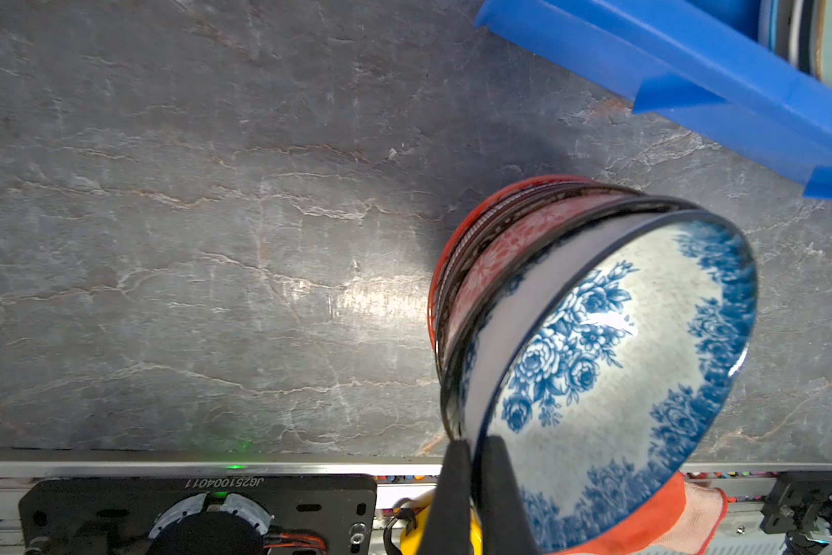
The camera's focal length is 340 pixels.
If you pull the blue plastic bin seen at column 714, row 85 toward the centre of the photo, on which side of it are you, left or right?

Left

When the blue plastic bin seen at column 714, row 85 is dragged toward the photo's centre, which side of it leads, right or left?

Left

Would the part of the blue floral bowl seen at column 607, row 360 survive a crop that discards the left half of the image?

Yes

